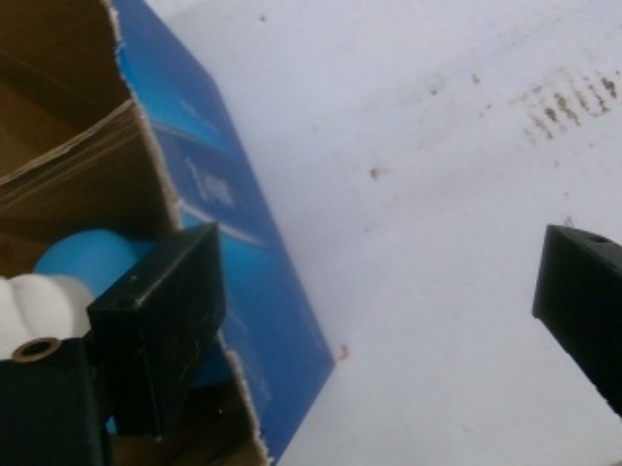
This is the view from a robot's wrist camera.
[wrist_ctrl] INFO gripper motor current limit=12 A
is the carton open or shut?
open

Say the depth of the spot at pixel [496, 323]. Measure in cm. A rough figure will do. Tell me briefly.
29 cm or so.

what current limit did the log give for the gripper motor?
The gripper motor current limit is 12 A.

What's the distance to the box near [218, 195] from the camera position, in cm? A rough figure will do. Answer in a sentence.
The camera is 22 cm from the box near [218, 195].

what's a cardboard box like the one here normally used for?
storing or shipping things

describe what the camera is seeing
Two black gripper fingers are over a scuffed white surface, with one at the edge of an open blue cardboard box that has blue and white items inside.

